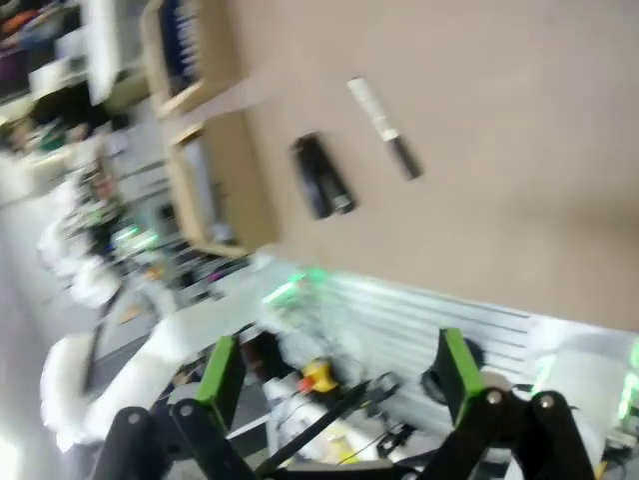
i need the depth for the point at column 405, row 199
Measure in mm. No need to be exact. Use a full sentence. In camera coordinates, the point at column 405, row 199 has a depth of 410 millimetres.
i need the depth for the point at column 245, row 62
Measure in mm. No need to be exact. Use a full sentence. In camera coordinates, the point at column 245, row 62 has a depth of 537 millimetres.
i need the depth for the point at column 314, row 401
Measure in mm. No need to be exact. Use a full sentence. In camera coordinates, the point at column 314, row 401 has a depth of 972 millimetres.
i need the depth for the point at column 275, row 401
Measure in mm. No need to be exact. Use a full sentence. In camera coordinates, the point at column 275, row 401 has a depth of 1136 millimetres.
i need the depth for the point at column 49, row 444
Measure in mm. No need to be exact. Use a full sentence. In camera coordinates, the point at column 49, row 444 has a depth of 2568 millimetres.
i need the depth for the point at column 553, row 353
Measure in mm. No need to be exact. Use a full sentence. In camera coordinates, the point at column 553, row 353 has a depth of 447 millimetres.
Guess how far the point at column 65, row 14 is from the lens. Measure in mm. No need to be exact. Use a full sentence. The point at column 65, row 14 is at a depth of 2548 millimetres.
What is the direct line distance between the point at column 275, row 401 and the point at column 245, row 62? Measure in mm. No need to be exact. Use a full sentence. The actual distance between the point at column 275, row 401 and the point at column 245, row 62 is close to 1024 millimetres.
